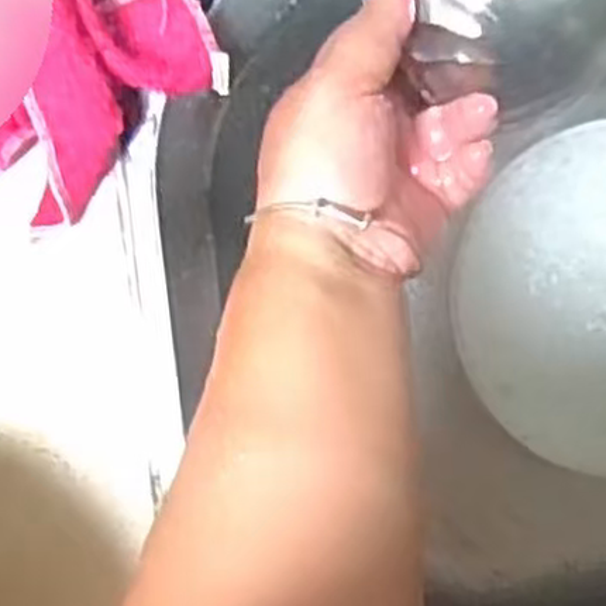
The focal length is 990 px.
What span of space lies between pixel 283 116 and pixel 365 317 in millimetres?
78

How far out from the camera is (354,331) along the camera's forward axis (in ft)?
1.146

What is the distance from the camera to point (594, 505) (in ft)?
1.920

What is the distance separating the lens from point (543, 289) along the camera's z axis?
0.564 meters

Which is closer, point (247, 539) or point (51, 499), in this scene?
point (247, 539)

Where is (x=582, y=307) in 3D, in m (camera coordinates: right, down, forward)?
(0.161, 0.002, 0.559)

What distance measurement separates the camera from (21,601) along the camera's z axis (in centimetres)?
46.7

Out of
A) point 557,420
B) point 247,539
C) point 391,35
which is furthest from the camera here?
point 557,420

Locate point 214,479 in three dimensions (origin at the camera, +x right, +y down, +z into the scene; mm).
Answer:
(-28, 58, 324)

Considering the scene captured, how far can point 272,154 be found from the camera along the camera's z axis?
0.371 m

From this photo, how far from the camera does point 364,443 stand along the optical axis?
334mm

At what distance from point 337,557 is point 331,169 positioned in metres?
0.138

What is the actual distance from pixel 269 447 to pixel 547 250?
29.4cm

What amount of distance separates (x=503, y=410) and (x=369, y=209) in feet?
0.748

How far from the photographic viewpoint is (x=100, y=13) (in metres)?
0.466

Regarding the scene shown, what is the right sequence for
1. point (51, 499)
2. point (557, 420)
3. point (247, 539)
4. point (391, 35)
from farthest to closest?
1. point (557, 420)
2. point (51, 499)
3. point (391, 35)
4. point (247, 539)

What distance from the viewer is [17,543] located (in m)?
0.465

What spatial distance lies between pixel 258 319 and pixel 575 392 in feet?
0.880

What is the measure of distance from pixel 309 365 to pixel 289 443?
29mm

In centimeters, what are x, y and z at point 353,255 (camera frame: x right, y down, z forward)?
(1.9, -1.7, 36.4)

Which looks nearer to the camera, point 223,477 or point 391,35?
point 223,477

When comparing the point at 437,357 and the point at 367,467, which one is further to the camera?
the point at 437,357

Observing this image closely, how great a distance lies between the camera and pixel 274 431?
330 millimetres
